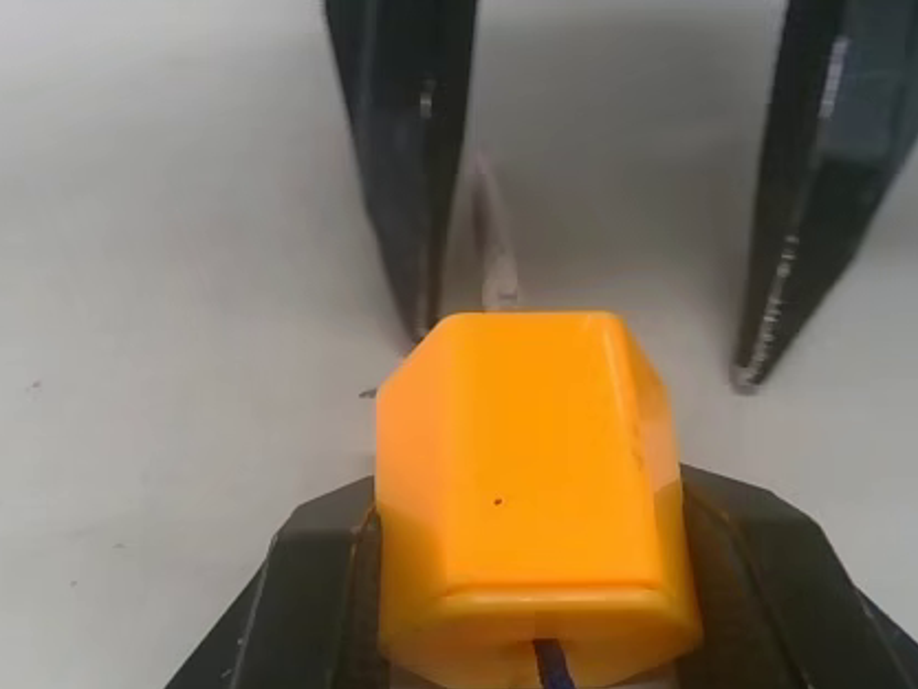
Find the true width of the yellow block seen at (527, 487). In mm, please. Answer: 30 mm
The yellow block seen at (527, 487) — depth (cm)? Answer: 7.8 cm
